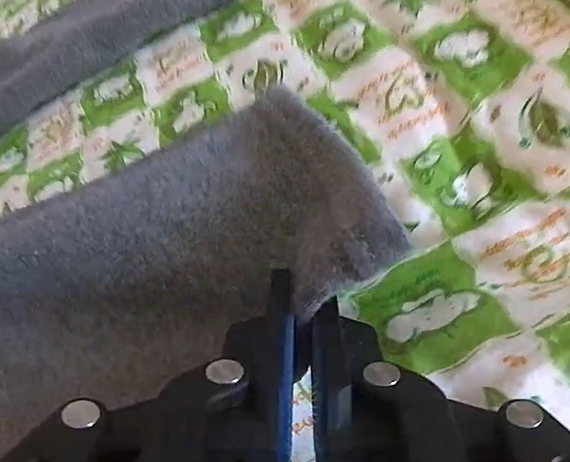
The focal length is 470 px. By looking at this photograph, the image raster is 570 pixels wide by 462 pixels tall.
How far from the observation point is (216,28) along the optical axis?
0.229 meters

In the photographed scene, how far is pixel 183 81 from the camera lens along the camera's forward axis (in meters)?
0.218

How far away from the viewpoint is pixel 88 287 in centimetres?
16.2

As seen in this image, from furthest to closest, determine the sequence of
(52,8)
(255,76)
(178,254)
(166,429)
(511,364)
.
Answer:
(52,8) → (255,76) → (178,254) → (511,364) → (166,429)

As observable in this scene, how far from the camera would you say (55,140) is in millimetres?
232

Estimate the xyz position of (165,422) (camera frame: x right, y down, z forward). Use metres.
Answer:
(-0.020, 0.033, 0.072)

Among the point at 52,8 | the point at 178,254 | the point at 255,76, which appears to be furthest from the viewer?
the point at 52,8

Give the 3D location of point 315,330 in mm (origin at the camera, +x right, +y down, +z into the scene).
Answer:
(7, 22, 101)

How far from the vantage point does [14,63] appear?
0.813 ft

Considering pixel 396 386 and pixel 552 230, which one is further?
pixel 552 230

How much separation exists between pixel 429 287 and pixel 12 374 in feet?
0.535

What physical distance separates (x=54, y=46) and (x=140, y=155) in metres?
0.102

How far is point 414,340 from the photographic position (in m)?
0.132

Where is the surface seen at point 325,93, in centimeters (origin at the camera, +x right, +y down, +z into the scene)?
(1.7, -5.7, 18.7)

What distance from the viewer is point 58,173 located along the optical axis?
0.221 m

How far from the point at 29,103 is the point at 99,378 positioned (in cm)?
18.0

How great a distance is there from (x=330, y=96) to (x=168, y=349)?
118 millimetres

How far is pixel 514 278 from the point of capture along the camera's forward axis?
0.426ft

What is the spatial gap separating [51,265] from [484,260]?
0.504 feet

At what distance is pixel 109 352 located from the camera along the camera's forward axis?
0.509 ft

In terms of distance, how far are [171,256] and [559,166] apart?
0.447ft

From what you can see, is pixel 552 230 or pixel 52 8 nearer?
pixel 552 230

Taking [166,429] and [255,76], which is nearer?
[166,429]
